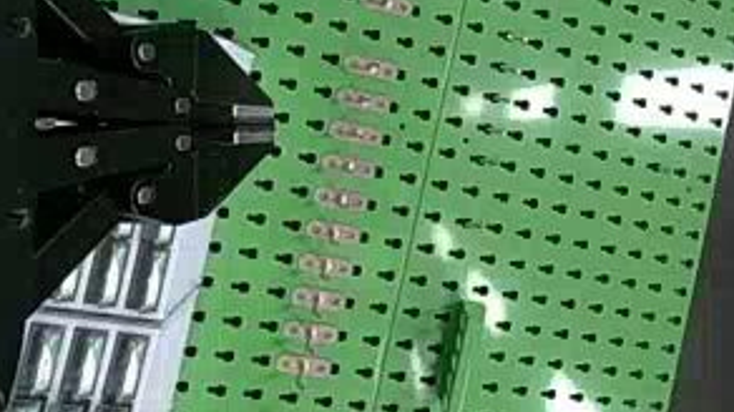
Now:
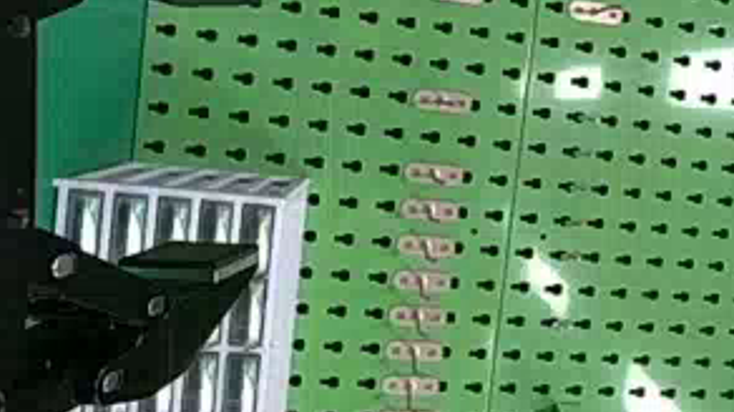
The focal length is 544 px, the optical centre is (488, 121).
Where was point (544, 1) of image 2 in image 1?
out of view
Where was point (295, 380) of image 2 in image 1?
[214, 249]
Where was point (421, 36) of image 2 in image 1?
out of view
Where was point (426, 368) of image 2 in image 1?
[342, 251]
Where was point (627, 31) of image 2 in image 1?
out of view
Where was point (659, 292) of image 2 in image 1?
[568, 208]
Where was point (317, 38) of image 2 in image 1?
out of view
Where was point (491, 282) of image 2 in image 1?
[413, 178]
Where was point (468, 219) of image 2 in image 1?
[398, 115]
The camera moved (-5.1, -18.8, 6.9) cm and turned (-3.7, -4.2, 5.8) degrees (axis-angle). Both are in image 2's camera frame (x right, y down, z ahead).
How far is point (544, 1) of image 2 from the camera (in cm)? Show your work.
Same point in image 1: out of view, so can't triangulate
Depth ≈ 75.3 cm
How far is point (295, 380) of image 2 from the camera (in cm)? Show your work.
Same point in image 1: (214, 249)
Lens distortion: small
Without the rotation = (214, 249) rotated by (3.7, 4.2, -5.8) degrees = (277, 233)
Disparity in y = 233 - 380 = -147 px
Pixels from centre = 233 - 121 = 112 px
Depth = (focal length · move down - pixels from centre · move ahead) / disparity = (544 · (-18.8) - 112 · 6.9) / (-147) = (-10227.2 - 772.8) / (-147) = -11000 / (-147) = 74.8 cm
